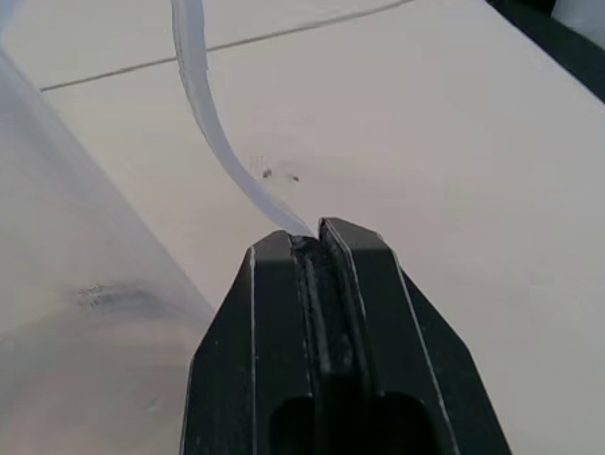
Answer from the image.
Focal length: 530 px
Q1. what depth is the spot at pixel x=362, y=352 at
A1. Estimated at 6.1 centimeters.

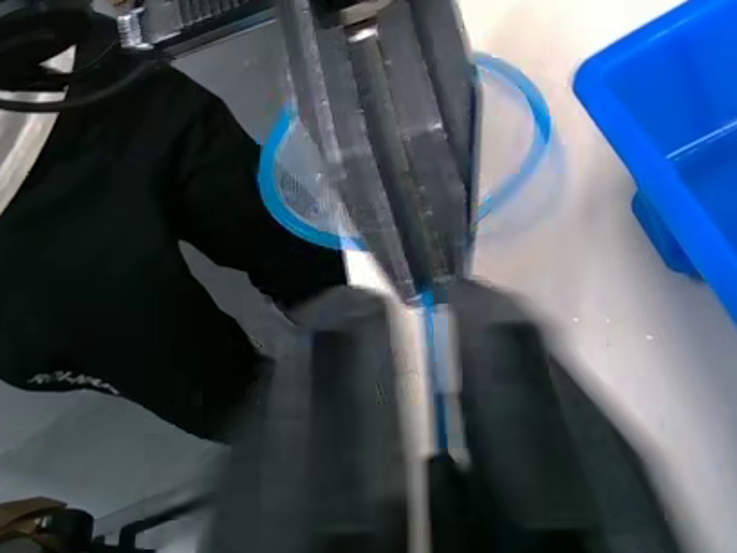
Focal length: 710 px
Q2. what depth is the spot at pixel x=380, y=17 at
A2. Estimated at 12.5 centimeters.

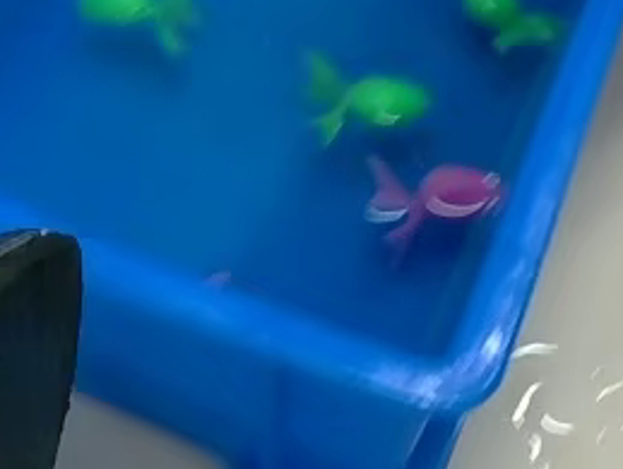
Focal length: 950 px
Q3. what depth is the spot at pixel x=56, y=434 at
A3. Estimated at 9.0 centimeters.

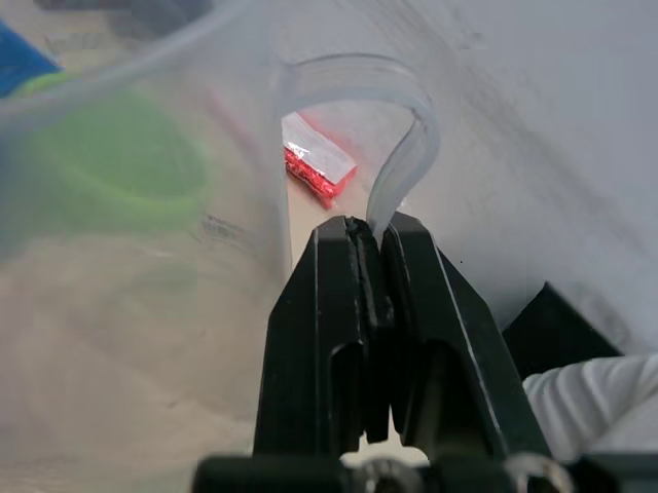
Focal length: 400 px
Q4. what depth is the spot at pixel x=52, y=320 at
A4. Estimated at 19.1 centimeters.

